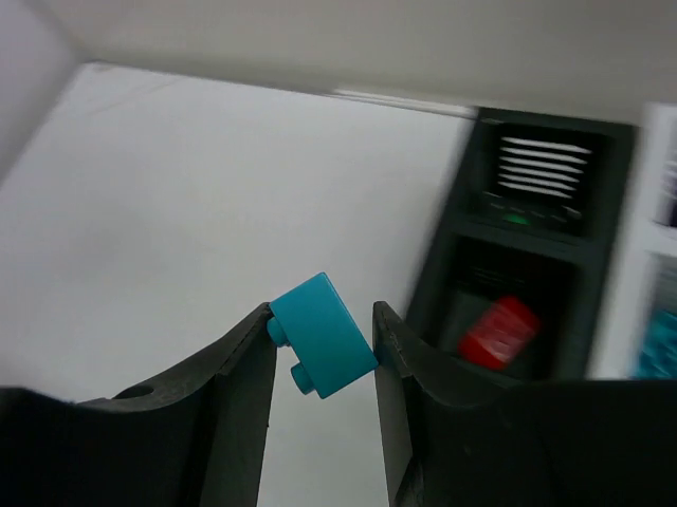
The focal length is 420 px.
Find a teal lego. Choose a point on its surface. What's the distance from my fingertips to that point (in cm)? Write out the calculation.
Where the fingertips would meet: at (325, 310), depth ≈ 14.9 cm
Teal lego: at (313, 322), depth ≈ 12.4 cm
Ahead = object depth - fingertip depth = 12.4 - 14.9 = -2.5 cm
Right of the fingertips ≈ -0.3 cm
Down from the fingertips ≈ 0.0 cm
Straight-line distance = √(ahead² + right² + down²) = √((-2.5)² + (-0.3)² + 0.0²) = 2.5 cm
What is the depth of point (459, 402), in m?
0.063
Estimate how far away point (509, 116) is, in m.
0.285
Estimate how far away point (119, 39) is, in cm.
59.1
